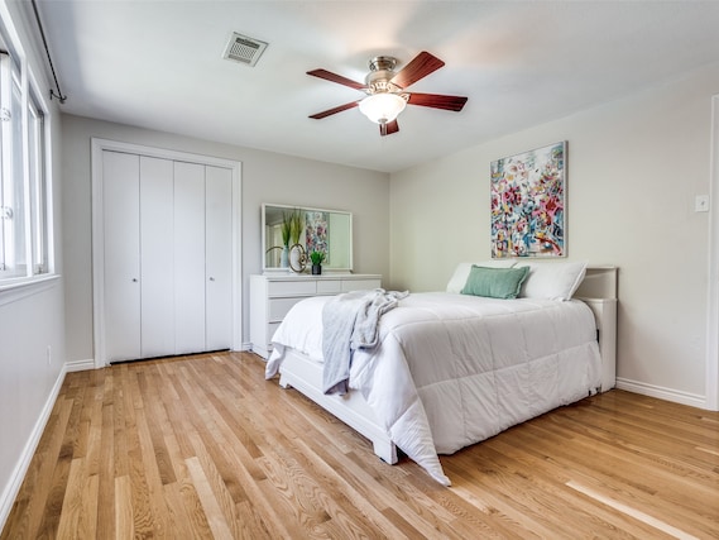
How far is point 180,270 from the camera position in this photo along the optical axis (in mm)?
3848

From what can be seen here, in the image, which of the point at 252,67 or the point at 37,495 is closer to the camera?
the point at 37,495

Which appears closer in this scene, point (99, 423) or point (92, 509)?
point (92, 509)

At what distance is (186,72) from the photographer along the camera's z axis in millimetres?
2530

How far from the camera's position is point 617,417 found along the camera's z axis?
2.40 metres

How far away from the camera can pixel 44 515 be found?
1435 millimetres

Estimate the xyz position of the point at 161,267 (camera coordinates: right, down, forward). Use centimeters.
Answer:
(-204, -3, 375)

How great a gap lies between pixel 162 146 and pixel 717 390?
5.01 metres

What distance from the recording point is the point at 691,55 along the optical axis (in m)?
2.34

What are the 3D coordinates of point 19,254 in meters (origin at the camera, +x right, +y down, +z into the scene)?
(-1.95, -0.09, 2.08)

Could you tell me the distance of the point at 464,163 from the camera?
13.7ft

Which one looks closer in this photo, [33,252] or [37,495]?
[37,495]

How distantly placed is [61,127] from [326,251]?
9.27ft

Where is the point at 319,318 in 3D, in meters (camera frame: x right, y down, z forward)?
(-0.27, 0.32, 2.48)

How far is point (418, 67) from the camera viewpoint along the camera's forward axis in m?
2.02

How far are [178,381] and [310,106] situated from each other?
254 cm

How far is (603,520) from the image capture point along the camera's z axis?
1425 mm

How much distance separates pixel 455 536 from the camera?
1.33 metres

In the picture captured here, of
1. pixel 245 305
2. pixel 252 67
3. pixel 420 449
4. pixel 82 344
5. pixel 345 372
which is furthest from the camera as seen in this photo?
pixel 245 305

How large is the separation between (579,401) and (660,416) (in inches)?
17.9

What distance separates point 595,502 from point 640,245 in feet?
6.91

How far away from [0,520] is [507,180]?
160 inches

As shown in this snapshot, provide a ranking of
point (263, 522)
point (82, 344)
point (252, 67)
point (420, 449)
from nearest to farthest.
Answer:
point (263, 522), point (420, 449), point (252, 67), point (82, 344)
